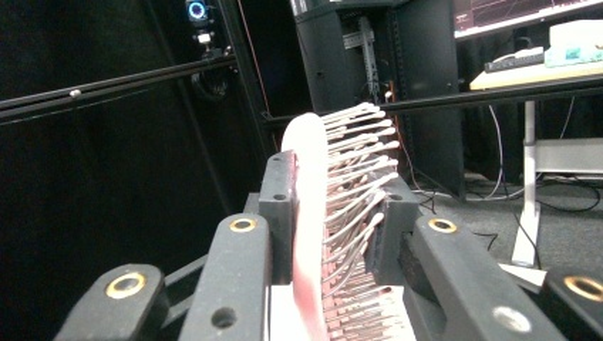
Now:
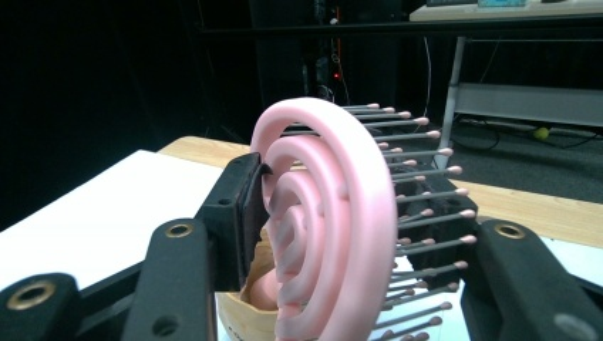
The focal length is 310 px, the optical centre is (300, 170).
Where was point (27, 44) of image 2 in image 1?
[132, 149]
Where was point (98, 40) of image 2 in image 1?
[184, 138]
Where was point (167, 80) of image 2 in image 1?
[238, 165]
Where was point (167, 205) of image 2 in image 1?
hidden
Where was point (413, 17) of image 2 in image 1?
[473, 86]
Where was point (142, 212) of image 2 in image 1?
hidden
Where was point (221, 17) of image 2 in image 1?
[284, 106]
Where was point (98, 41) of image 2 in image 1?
[184, 139]
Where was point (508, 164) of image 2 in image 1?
out of view
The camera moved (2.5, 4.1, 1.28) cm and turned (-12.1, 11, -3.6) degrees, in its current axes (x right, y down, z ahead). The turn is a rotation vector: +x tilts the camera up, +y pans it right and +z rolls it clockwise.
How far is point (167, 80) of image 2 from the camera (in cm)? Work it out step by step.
Match in image 1: (238, 165)
Lens distortion: small
Corrected for the turn = (238, 165) rotated by (12.1, -11, 3.6) degrees = (172, 89)
Parallax in y = 89 - 80 = 9 px, too small to triangulate
Depth by eye ≈ 135.0 cm
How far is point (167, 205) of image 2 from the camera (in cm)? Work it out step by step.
Match in image 1: hidden, so can't triangulate
Depth by eye ≈ 39.9 cm
